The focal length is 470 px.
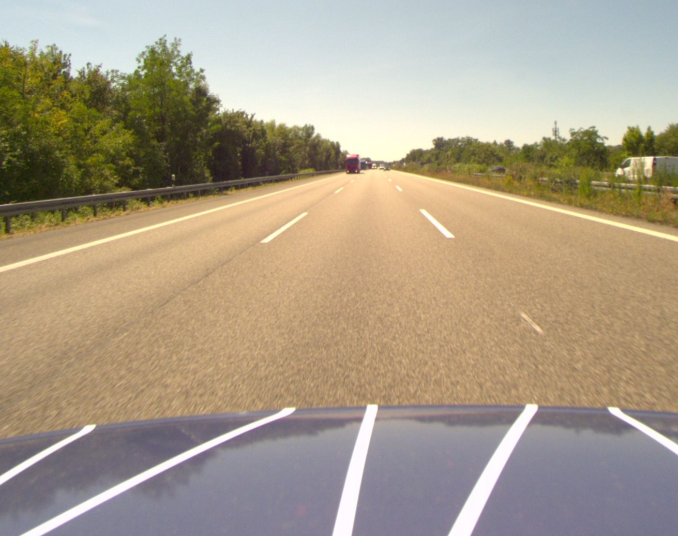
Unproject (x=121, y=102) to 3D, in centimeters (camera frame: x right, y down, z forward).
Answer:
(-1314, -1009, 2818)

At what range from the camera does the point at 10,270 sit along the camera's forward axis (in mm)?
8894

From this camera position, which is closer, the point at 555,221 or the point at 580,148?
the point at 555,221

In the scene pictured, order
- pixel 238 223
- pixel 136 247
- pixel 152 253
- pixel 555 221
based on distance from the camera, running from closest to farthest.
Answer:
pixel 152 253 < pixel 136 247 < pixel 555 221 < pixel 238 223

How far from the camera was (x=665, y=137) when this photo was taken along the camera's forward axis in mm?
47233

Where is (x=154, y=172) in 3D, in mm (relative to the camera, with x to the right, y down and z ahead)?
(-10903, -5774, 28342)

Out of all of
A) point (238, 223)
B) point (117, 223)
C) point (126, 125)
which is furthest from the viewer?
point (126, 125)

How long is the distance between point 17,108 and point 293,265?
16.6 m

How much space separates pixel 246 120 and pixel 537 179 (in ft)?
97.2

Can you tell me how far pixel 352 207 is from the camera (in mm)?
18157

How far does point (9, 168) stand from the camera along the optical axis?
18.1 metres

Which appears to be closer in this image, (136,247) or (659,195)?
(136,247)

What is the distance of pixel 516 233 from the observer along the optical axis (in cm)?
1040

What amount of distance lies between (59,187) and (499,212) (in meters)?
17.5

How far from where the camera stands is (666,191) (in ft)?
36.7

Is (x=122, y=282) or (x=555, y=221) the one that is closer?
(x=122, y=282)

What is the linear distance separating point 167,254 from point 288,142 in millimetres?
55171

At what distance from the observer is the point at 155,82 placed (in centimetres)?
2679

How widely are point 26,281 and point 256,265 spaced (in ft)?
11.5

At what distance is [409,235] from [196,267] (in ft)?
15.3

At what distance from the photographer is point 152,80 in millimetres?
27296

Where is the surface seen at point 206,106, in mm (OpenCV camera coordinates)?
(-8985, -10947, 31133)

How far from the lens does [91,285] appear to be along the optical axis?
743 centimetres
